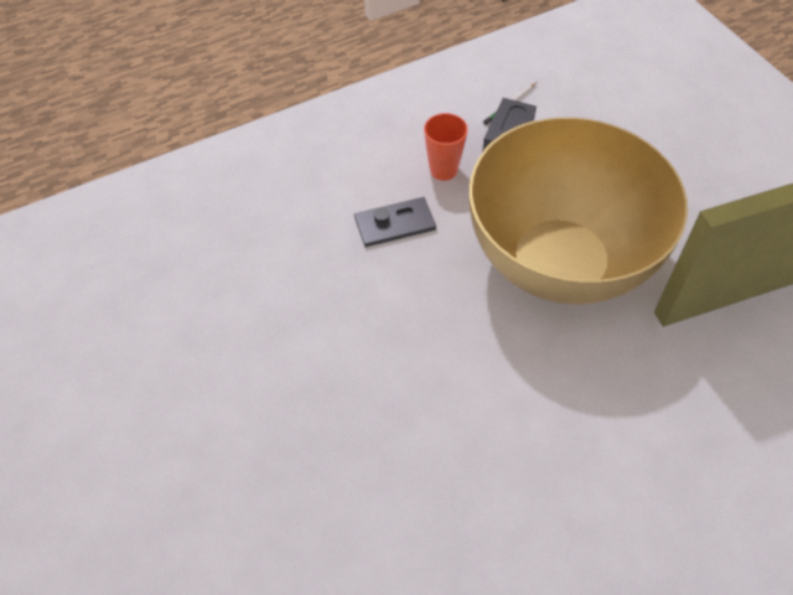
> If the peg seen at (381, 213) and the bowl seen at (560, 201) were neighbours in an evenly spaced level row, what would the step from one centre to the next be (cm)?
about 22.6 cm
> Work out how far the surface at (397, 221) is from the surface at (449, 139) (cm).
about 13.5 cm
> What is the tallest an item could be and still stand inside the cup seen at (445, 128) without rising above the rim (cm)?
about 6.9 cm
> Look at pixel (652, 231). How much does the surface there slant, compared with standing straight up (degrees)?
about 32 degrees
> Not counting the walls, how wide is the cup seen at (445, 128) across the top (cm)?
about 5.1 cm
